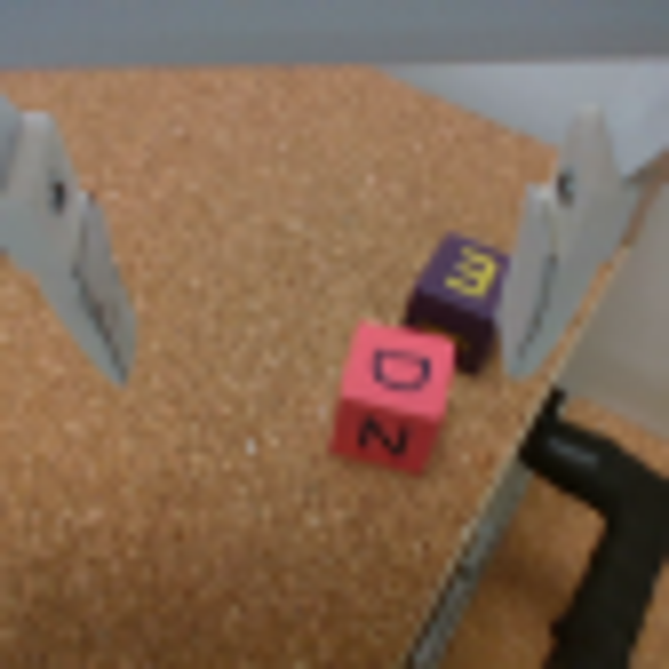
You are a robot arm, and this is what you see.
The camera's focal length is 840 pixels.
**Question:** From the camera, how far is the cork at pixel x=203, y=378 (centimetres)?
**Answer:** 31.6cm.

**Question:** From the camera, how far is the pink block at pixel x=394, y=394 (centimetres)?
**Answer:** 27.6cm.

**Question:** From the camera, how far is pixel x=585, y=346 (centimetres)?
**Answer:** 55.1cm.

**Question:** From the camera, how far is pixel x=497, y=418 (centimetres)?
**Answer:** 31.9cm.

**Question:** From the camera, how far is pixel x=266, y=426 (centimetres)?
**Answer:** 30.6cm.

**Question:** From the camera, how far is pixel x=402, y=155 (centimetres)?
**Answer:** 41.2cm.

